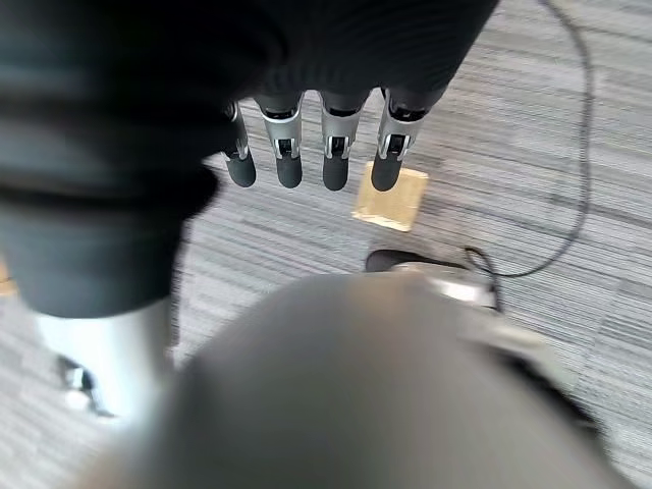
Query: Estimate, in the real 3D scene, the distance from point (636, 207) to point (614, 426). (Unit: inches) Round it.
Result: 14
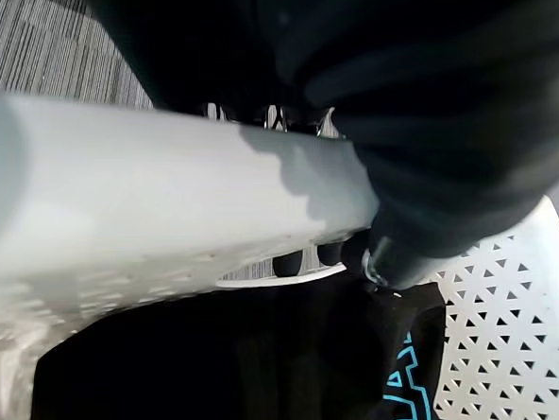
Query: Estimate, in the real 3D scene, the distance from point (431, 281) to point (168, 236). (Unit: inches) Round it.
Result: 8
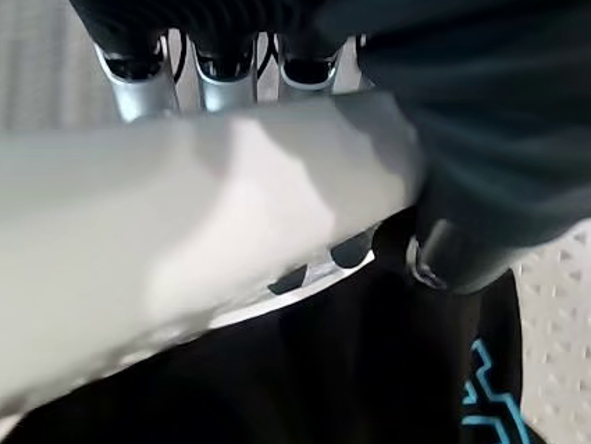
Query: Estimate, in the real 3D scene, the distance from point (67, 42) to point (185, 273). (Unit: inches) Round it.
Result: 30
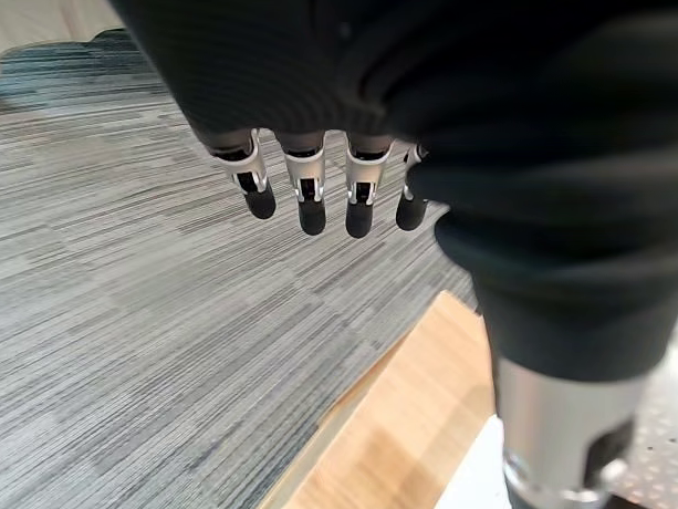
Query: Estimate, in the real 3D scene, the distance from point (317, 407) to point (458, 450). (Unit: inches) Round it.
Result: 19
